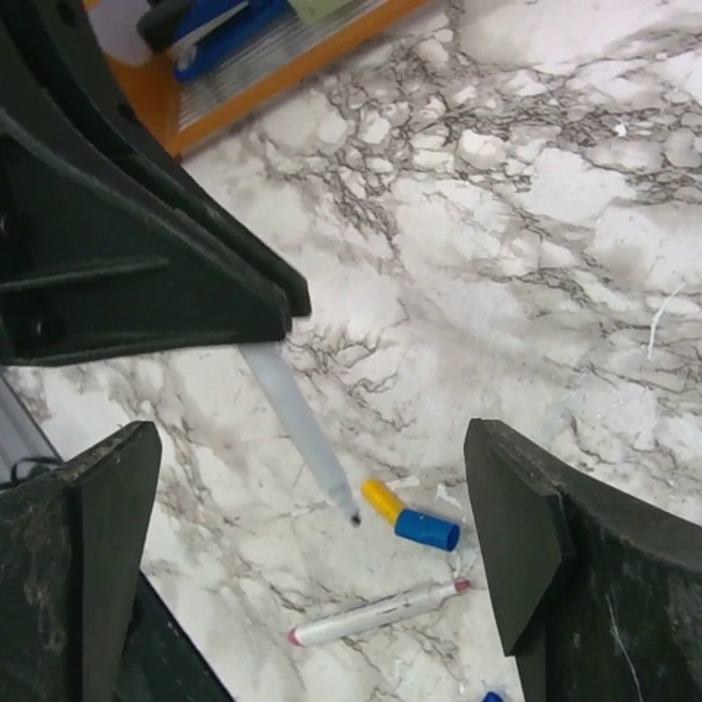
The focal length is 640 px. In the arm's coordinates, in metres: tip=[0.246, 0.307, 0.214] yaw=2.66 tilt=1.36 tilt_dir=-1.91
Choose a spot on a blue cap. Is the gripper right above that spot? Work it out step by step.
Blue cap: at (421, 527)
Going straight down, the gripper lands at: (560, 539)
Error right in the picture ≈ -0.065 m
Error up in the picture ≈ 0.011 m
Picture right, in the arm's axes = (cos(yaw), sin(yaw)) = (cos(2.66), sin(2.66)) = (-0.886, 0.463)
Picture up, in the arm's axes = (-sin(yaw), cos(yaw)) = (-0.463, -0.886)
Move = error right × picture right + error up × picture up = -0.065 × (-0.886, 0.463) + 0.011 × (-0.463, -0.886) = (0.052, -0.040) m
Goal = tip + move = (0.246, 0.307) + (0.052, -0.040) = (0.298, 0.267) m
Length of the move = √(0.052² + (-0.040)²) = 0.066 m
Lined up (within 0.02 m)? 0.066 ≥ 0.02, so no
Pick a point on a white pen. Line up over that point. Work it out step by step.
White pen: at (404, 606)
Going straight down, the gripper lands at: (560, 539)
Error right in the picture ≈ -0.080 m
Error up in the picture ≈ -0.026 m
Picture right, in the arm's axes = (cos(yaw), sin(yaw)) = (cos(2.66), sin(2.66)) = (-0.886, 0.463)
Picture up, in the arm's axes = (-sin(yaw), cos(yaw)) = (-0.463, -0.886)
Move = error right × picture right + error up × picture up = -0.080 × (-0.886, 0.463) + (-0.026) × (-0.463, -0.886) = (0.083, -0.014) m
Goal = tip + move = (0.246, 0.307) + (0.083, -0.014) = (0.329, 0.293) m
Length of the move = √(0.083² + (-0.014)²) = 0.084 m
Lined up already (within 0.02 m)? 0.084 ≥ 0.02, so no
